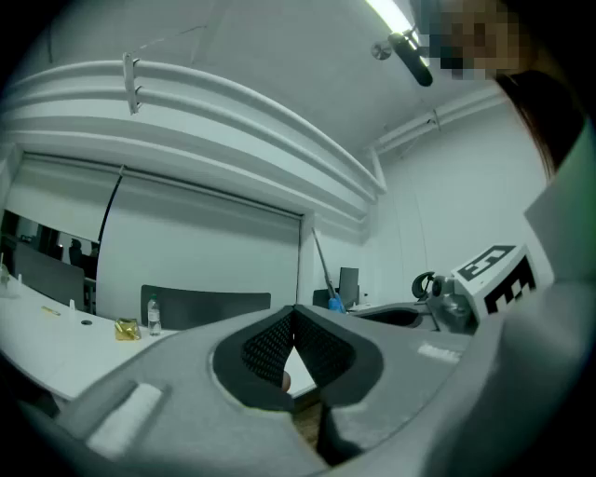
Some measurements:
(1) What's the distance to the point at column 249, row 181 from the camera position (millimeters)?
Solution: 1098
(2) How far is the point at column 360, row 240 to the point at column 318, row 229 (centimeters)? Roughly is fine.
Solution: 94
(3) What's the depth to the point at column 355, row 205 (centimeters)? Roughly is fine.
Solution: 186
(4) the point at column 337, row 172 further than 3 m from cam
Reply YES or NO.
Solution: NO.
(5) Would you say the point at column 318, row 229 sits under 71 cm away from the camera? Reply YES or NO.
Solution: NO.
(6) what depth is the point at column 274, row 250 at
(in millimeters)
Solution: 1358
